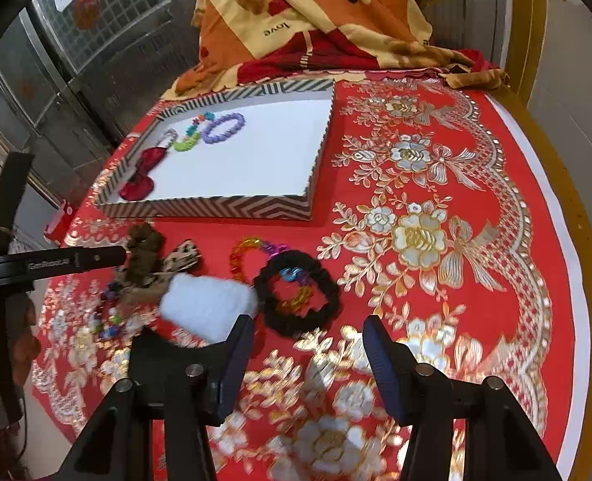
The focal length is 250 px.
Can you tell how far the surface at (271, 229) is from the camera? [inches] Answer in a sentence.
The surface at (271, 229) appears at a camera distance of 9.2 inches.

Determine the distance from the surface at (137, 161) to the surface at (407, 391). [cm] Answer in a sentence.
The straight-line distance between the surface at (137, 161) and the surface at (407, 391) is 47.0 centimetres.

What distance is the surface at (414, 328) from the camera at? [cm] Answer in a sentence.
From where the picture was taken, the surface at (414, 328) is about 16.1 centimetres away.

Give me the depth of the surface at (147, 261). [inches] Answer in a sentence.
From where the picture was taken, the surface at (147, 261) is about 8.5 inches away.

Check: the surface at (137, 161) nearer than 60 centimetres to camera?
yep

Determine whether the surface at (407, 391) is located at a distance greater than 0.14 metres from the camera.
nope

